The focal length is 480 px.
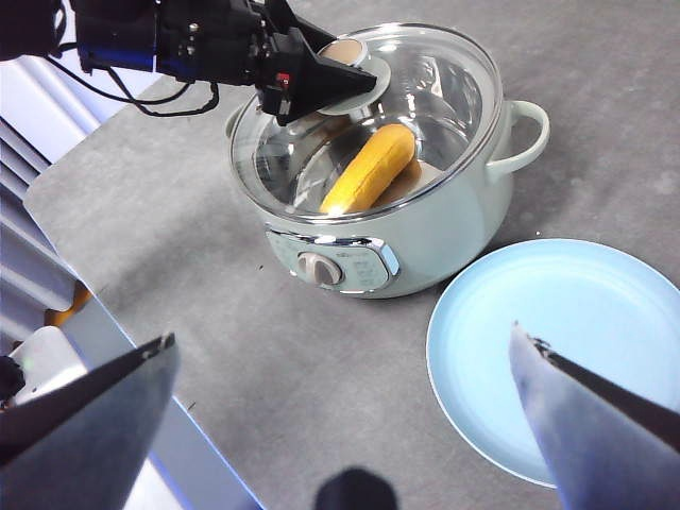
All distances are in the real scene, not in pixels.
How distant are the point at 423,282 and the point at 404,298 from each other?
4.7 centimetres

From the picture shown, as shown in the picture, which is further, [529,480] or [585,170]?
[585,170]

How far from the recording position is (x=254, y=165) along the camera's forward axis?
17.76 inches

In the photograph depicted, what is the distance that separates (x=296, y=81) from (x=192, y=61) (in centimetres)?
7.5

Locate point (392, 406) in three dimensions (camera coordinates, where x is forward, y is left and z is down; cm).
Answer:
(40.9, -3.8, 13.1)

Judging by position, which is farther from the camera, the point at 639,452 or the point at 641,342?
the point at 641,342

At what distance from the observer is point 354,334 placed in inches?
18.05

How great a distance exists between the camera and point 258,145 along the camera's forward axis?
0.47m

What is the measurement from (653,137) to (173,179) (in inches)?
23.14

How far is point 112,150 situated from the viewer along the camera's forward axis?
30.26 inches

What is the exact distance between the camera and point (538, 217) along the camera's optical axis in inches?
18.61

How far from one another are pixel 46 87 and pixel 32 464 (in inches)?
59.84

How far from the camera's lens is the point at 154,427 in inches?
4.59

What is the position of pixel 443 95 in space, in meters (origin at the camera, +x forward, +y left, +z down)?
(0.462, -0.091, -0.153)

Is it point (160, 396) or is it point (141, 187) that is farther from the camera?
point (141, 187)

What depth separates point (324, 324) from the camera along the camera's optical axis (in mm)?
474

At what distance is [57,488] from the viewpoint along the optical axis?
0.271 feet

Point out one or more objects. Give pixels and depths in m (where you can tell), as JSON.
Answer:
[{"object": "lid", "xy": [437, 96], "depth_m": 0.468}, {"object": "pot", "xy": [446, 223], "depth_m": 0.380}, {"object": "yellow corn", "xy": [368, 169], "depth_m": 0.439}, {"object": "plate", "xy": [563, 350]}]
